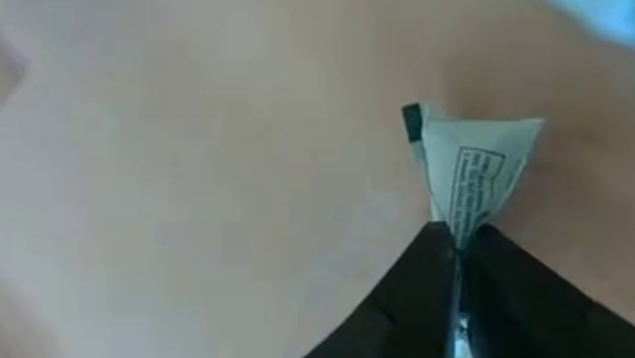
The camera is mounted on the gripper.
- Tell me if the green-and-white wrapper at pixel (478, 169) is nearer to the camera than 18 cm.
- Yes.
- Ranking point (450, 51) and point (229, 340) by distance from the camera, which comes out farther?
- Point (229, 340).
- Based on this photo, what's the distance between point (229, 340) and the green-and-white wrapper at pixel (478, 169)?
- 6.9 cm.
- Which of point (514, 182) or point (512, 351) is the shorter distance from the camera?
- Point (512, 351).
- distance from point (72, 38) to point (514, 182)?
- 9.8 cm.
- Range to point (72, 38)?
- 13.8 cm.
